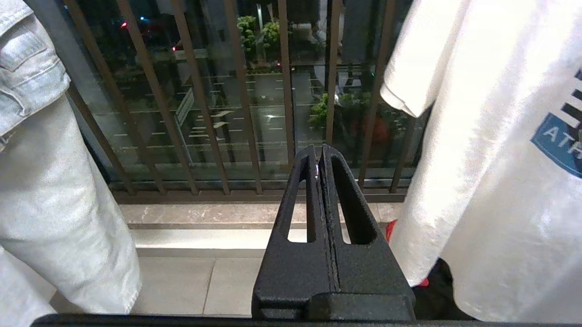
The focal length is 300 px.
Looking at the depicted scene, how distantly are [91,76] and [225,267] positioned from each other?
873mm

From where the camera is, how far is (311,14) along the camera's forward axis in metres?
0.777

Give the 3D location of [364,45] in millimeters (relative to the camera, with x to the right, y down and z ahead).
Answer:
(205, -334, 831)

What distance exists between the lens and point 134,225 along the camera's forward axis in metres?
1.212

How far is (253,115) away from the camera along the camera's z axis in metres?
1.007

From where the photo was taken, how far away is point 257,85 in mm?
927

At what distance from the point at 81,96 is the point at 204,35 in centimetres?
50.4

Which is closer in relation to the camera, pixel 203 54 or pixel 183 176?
pixel 203 54

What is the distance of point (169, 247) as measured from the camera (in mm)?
1320

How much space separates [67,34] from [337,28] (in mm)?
770

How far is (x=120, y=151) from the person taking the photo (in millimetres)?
1146

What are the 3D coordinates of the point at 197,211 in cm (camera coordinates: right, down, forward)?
(-39.4, 19.6, 122.7)

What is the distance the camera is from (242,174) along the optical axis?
3.971ft

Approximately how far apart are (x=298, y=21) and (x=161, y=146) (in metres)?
0.684

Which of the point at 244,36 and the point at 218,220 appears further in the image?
the point at 218,220

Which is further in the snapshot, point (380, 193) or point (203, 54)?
point (380, 193)

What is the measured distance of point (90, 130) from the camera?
108.0 centimetres

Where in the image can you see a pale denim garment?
(50, 172)
